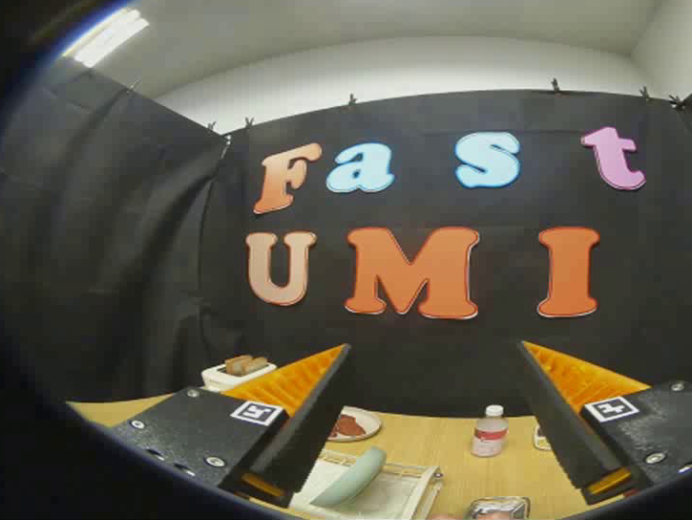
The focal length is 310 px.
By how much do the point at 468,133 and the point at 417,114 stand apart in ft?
0.576

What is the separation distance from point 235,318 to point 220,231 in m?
0.348

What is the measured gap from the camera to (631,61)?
0.703 meters

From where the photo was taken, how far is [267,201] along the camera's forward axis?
1.006m

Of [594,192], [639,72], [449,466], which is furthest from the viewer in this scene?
[639,72]

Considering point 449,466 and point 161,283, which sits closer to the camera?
point 449,466

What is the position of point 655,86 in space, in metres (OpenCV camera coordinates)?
(1.332, -0.921, 0.650)

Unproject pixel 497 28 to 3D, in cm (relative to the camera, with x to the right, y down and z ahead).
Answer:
(62.0, -126.3, 94.7)

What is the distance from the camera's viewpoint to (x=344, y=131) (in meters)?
0.917

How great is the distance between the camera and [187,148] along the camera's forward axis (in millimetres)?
1002

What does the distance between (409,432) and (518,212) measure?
2.231 ft

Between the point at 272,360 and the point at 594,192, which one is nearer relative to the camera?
the point at 594,192

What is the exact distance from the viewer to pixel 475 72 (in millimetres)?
975

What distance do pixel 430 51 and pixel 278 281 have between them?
4.145 ft

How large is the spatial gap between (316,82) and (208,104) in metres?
0.733

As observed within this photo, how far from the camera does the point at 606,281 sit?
0.550 metres

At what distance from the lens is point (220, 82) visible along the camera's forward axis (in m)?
1.504

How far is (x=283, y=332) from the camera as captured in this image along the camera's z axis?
3.031ft

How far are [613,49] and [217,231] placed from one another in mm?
2074

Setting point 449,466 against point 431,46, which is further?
point 431,46

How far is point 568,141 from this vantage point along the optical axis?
61.6cm

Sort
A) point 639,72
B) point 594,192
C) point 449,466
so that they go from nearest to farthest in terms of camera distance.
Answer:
point 449,466, point 594,192, point 639,72

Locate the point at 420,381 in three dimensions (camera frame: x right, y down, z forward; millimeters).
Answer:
(171, 357, 723)
